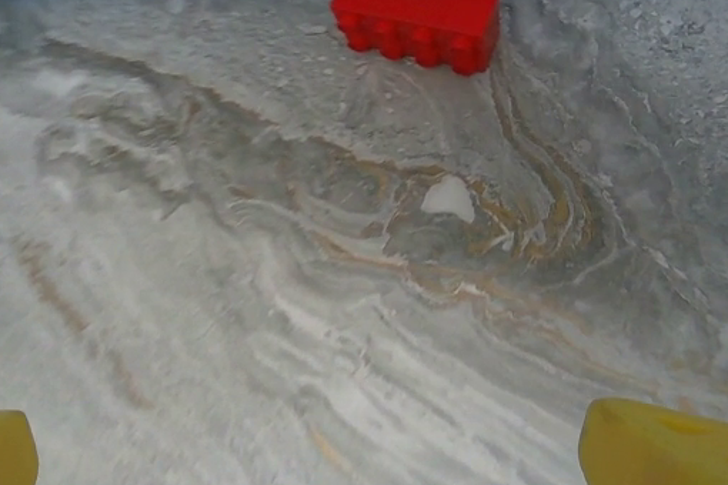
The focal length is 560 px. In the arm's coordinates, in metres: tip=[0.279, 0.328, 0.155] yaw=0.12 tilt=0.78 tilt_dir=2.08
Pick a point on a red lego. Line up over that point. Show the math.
Red lego: pixel (437, 22)
Where the gripper would land: (431, 397)
Offset right in the image ≈ 0.019 m
Offset up in the image ≈ 0.137 m
Image right, in the arm's axes = (cos(yaw), sin(yaw)) = (cos(0.12), sin(0.12)) = (0.993, 0.120)
Image up, in the arm's axes = (-sin(yaw), cos(yaw)) = (-0.120, 0.993)
Move = offset right × image right + offset up × image up = 0.019 × (0.993, 0.120) + 0.137 × (-0.120, 0.993) = (0.002, 0.138) m
New position = tip + move = (0.279, 0.328) + (0.002, 0.138) = (0.281, 0.466) m
Distance to move = √(0.002² + 0.138²) = 0.138 m
Lined up before the move (within 0.02 m)? 0.138 ≥ 0.02, so no
